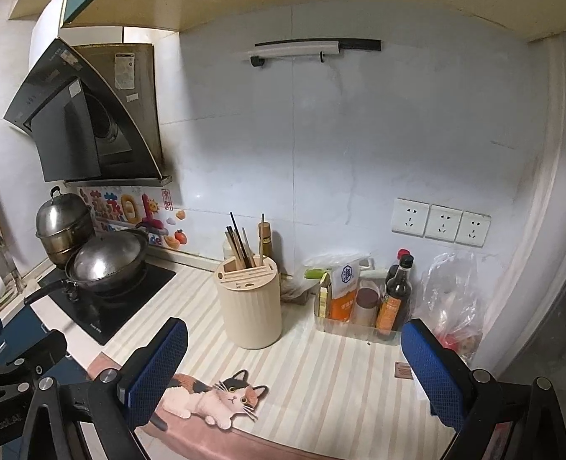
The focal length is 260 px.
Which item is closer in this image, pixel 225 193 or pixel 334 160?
pixel 334 160

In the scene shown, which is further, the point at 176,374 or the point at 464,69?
the point at 176,374

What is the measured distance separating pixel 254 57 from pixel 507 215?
0.72 metres

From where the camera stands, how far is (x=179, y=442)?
35.3 centimetres

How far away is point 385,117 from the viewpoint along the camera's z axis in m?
0.50

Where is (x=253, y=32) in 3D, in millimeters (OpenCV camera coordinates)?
(-78, -487, 496)

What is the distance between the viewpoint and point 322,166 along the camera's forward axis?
605 mm

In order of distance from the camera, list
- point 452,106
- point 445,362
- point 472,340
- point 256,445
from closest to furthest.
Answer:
point 445,362
point 256,445
point 452,106
point 472,340

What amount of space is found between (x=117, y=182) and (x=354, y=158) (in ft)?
2.63

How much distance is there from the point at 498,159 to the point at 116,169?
1139mm

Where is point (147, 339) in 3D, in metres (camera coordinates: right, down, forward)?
(-0.380, 0.295, 0.597)

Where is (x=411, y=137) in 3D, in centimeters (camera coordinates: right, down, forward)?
(28.2, -21.0, 49.9)

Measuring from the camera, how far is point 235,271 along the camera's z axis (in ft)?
2.03

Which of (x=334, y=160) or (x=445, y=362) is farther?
(x=334, y=160)

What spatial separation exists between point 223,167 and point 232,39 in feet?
1.19

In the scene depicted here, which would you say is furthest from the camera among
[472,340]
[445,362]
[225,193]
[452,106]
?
[225,193]

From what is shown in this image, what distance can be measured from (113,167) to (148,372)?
36.35 inches

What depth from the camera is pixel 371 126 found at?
52.1 cm

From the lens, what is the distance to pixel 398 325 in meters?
0.58

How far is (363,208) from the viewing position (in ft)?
2.02

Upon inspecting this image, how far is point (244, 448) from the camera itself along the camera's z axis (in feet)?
1.18

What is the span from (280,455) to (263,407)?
120mm

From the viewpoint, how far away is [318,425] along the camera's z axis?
40.9cm
